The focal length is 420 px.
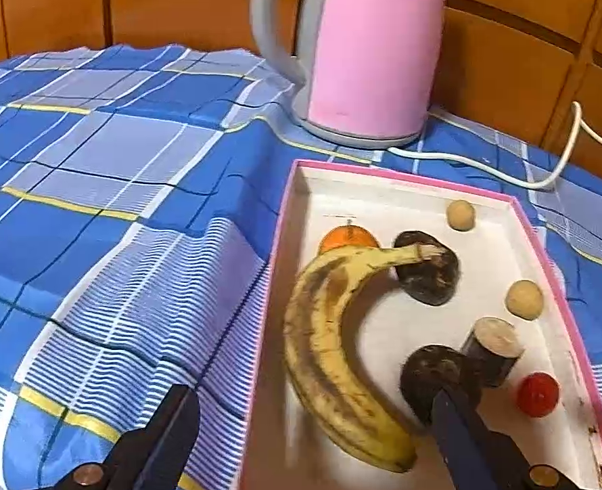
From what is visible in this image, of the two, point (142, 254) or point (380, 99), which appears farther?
point (380, 99)

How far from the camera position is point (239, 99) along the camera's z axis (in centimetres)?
44.7

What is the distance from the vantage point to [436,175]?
14.90 inches

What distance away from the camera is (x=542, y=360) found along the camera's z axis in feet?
0.757

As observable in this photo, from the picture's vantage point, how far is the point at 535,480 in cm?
6.5

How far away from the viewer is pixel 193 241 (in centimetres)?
28.7

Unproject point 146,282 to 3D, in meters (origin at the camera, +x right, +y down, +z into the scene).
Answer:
(-0.098, 0.022, 0.249)

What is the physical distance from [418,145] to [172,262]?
11.29 inches

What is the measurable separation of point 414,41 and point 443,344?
10.66 inches

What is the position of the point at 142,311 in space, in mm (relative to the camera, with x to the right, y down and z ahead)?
(-93, 38, 229)

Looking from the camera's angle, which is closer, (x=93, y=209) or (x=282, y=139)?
(x=93, y=209)

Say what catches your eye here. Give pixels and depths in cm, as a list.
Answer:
- pink-rimmed white tray [487,271]: 29.0 cm
- red tomato [538,394]: 18.9 cm
- pink kettle [366,24]: 32.7 cm
- spotted banana [325,350]: 19.0 cm

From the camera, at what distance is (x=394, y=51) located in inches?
13.53

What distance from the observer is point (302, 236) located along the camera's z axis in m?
0.294

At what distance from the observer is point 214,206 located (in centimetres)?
28.2

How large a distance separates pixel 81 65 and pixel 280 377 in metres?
0.635

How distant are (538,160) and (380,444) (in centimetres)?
45.2

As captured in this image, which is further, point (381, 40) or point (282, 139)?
point (282, 139)
